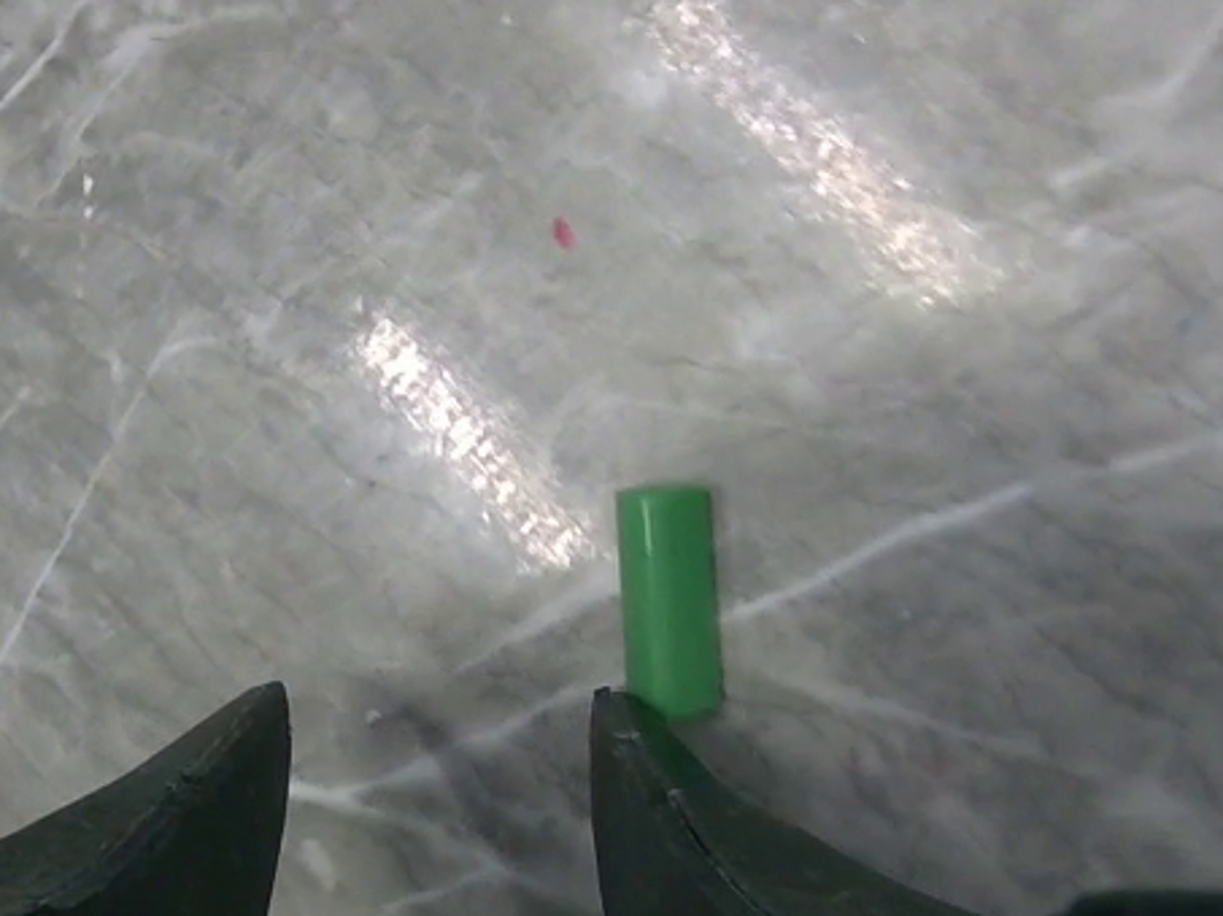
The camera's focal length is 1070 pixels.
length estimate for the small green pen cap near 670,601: 31 millimetres
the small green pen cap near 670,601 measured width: 13 millimetres
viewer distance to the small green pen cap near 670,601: 144 millimetres
